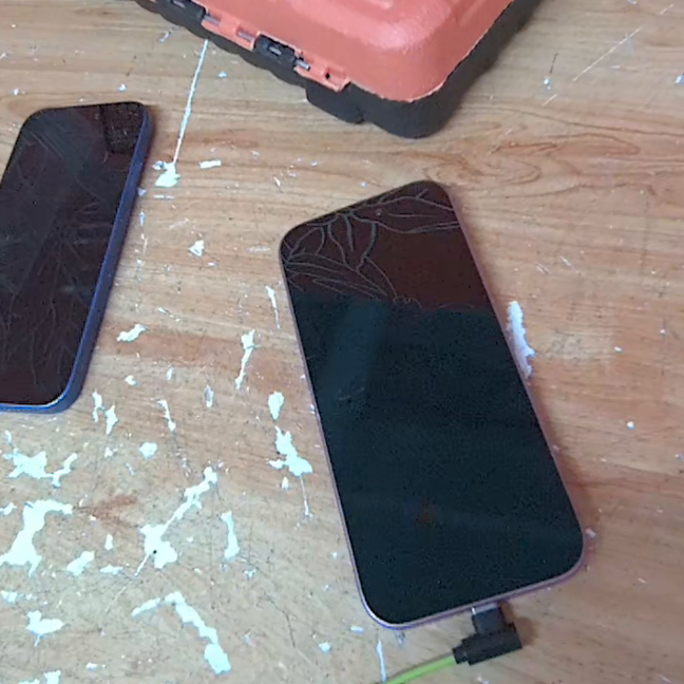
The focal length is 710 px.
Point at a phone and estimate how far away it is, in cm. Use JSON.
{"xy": [458, 513], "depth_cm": 22.6}
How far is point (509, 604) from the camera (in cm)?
21.8
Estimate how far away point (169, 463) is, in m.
0.266
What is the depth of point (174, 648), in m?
0.236
